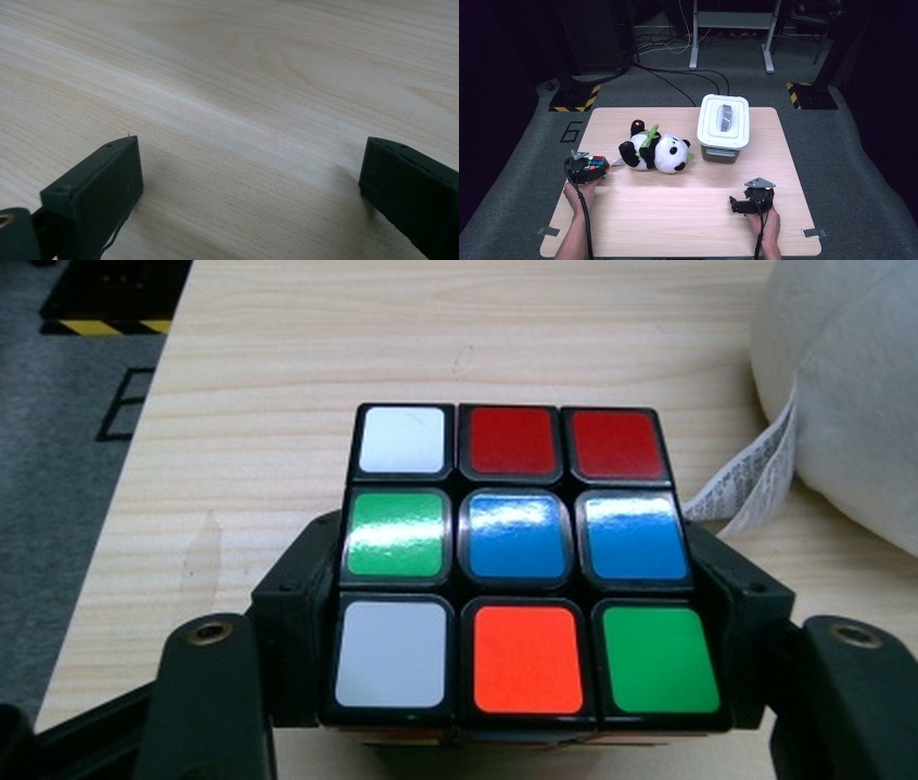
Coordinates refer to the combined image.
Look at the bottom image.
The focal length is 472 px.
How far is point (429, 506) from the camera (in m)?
0.073
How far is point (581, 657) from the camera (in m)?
0.062
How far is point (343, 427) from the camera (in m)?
0.160
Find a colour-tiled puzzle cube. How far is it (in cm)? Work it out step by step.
Position in the image: (518, 570)
Edges: (339, 570), (692, 576)
Span in pixels = √((692 − 339)² + (576 − 570)²) = 353 px
Real span ≈ 5.2 cm
Distance = focal length × real span ÷ span in pixels = 472 × 5.2 ÷ 353 = 7.0 cm
